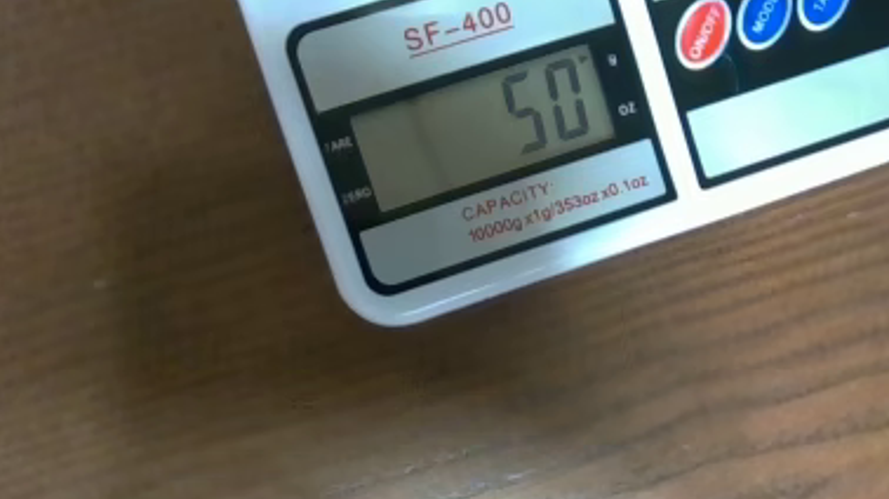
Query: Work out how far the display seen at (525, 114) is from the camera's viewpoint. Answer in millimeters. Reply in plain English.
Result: In this image, the depth of the display seen at (525, 114) is roughly 154 millimeters.
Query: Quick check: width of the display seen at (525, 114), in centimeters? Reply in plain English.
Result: The display seen at (525, 114) is approximately 1.9 centimeters in width.
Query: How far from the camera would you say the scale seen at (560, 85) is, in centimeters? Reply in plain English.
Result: Along the camera's viewing axis, the scale seen at (560, 85) is 15.5 centimeters out.
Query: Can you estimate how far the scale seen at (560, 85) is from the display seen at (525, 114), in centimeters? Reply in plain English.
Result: Taking depth into account, the display seen at (525, 114) and the scale seen at (560, 85) are 0.9 centimeters apart.
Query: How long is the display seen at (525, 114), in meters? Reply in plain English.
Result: Taking its longest dimension, the display seen at (525, 114) measures about 0.050 meters.
